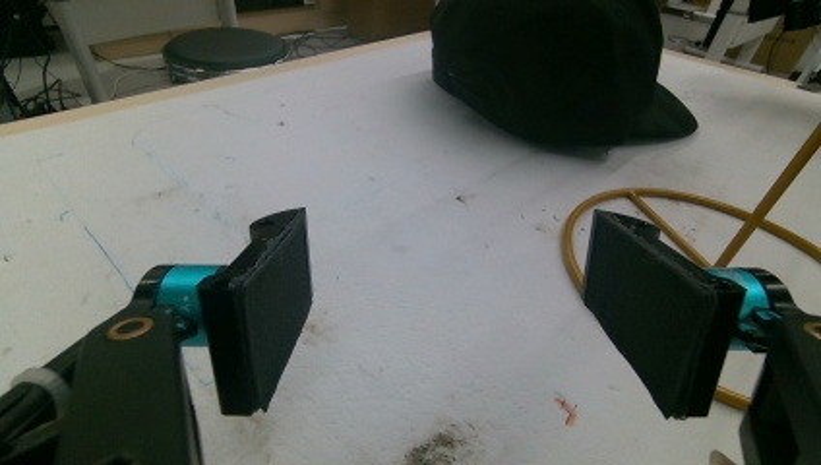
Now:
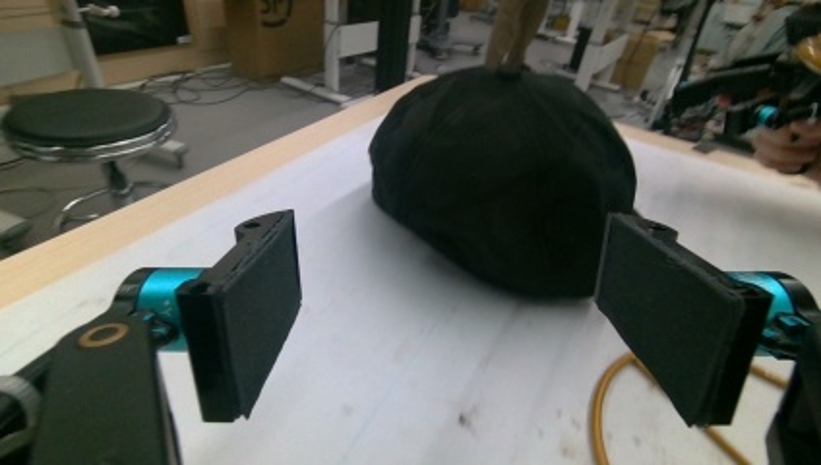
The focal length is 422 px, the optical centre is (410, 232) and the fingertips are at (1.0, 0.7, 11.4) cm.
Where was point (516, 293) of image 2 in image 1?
[536, 143]
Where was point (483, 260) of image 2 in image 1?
[504, 102]
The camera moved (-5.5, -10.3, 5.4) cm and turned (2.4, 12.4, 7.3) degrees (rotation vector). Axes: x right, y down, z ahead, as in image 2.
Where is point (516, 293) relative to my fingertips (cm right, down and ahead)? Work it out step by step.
Match in image 1: (536, 143)
Lens distortion: small
Corrected for the turn = (536, 143) rotated by (-2.4, -12.4, -7.3) degrees = (430, 155)
Disparity in y = 155 - 293 = -138 px
Pixels from centre = 155 - 232 = -77 px
Depth = (focal length × move down - pixels from centre × move ahead) / disparity = (422 × (-10.3) - (-77) × 5.4) / (-138) = (-4346.6 - (-415.8)) / (-138) = -3930.8 / (-138) = 28.5 cm
Right of the camera = (x - centre x) × depth / focal length = (516 - 410) × 28.5 / 422 = 7.2 cm
Down from the camera = (y - centre y) × depth / focal length = (293 - 232) × 28.5 / 422 = 4.1 cm
From the fingertips = (right, down, depth) - fingertips = (7.2, 4.1, 28.5) - (1.0, 0.7, 11.4) = (6.2, 3.4, 17.1) cm
If I closed now, would that point be between the fingertips? no
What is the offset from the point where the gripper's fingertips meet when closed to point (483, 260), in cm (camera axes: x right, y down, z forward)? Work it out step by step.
Match in image 1: (504, 102)
Lens distortion: small
Corrected for the turn = (504, 102) rotated by (-2.4, -12.4, -7.3) degrees = (395, 119)
Disparity in y = 119 - 260 = -141 px
Pixels from centre = 119 - 232 = -113 px
Depth = (focal length × move down - pixels from centre × move ahead) / disparity = (422 × (-10.3) - (-113) × 5.4) / (-141) = (-4346.6 - (-610.2)) / (-141) = -3736.4 / (-141) = 26.5 cm
Right of the camera = (x - centre x) × depth / focal length = (483 - 410) × 26.5 / 422 = 4.6 cm
Down from the camera = (y - centre y) × depth / focal length = (260 - 232) × 26.5 / 422 = 1.8 cm
From the fingertips = (right, down, depth) - fingertips = (4.6, 1.8, 26.5) - (1.0, 0.7, 11.4) = (3.6, 1.1, 15.1) cm
If I closed now, would that point be between the fingertips? no
